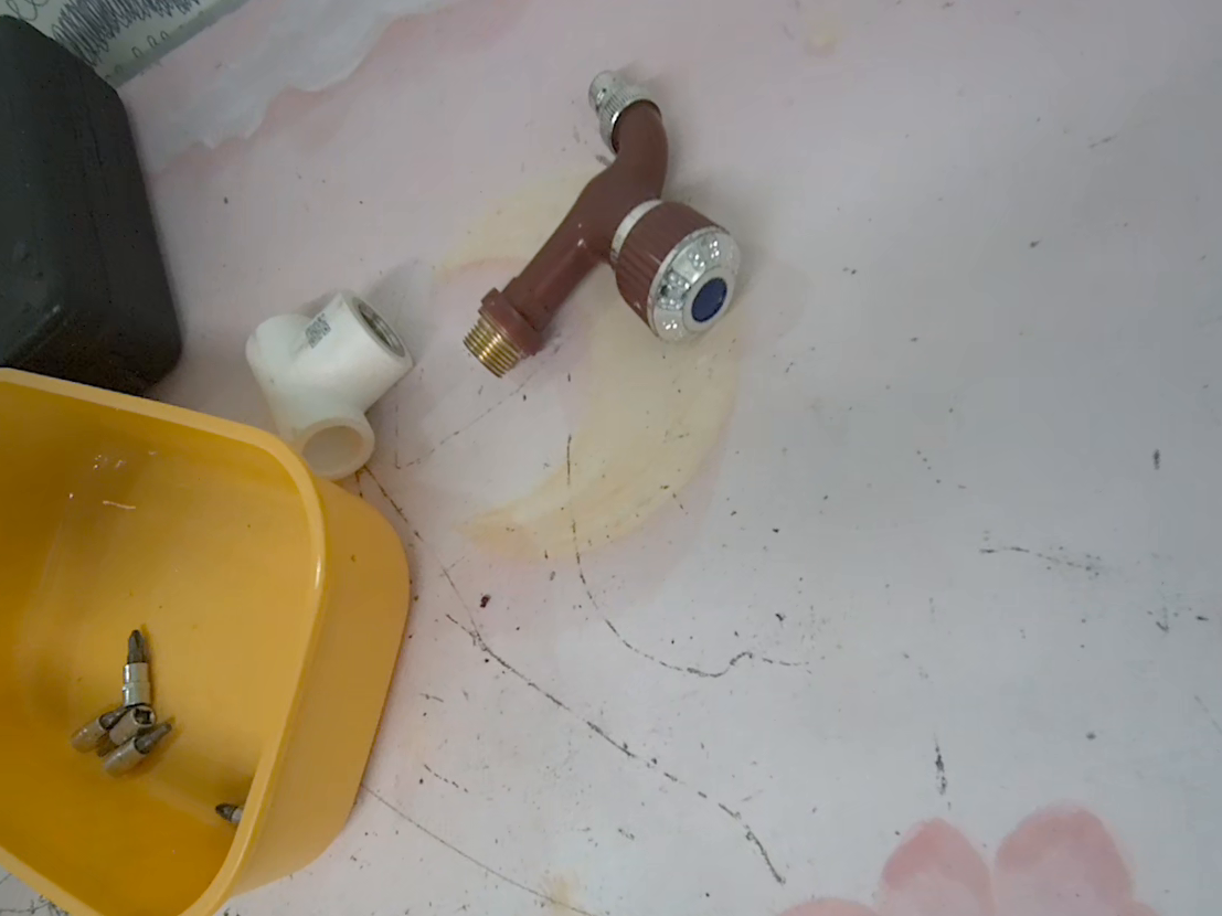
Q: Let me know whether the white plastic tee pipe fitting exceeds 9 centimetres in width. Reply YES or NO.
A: NO
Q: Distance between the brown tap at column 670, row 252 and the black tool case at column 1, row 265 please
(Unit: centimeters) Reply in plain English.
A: distance from the brown tap at column 670, row 252 to the black tool case at column 1, row 265 is roughly 31 centimetres
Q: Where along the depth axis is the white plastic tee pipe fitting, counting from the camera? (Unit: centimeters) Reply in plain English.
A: The white plastic tee pipe fitting appears at a camera distance of 29 centimetres.
